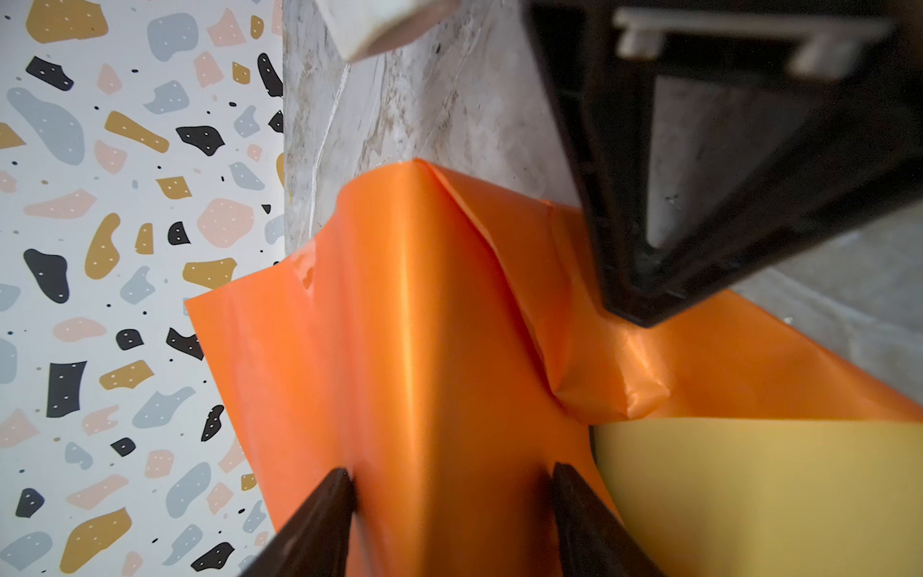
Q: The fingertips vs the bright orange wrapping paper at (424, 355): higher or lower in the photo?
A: lower
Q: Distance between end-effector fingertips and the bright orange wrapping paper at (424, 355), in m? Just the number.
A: 0.05
